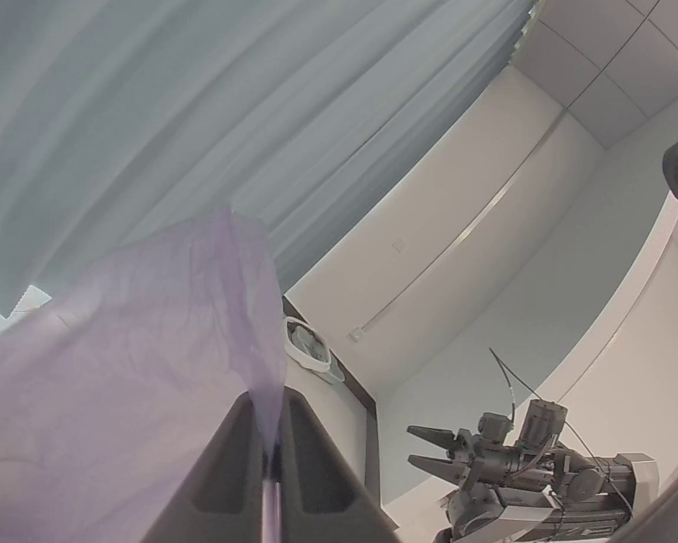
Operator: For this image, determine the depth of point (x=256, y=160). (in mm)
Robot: 698 mm
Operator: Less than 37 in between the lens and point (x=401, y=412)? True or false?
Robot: false
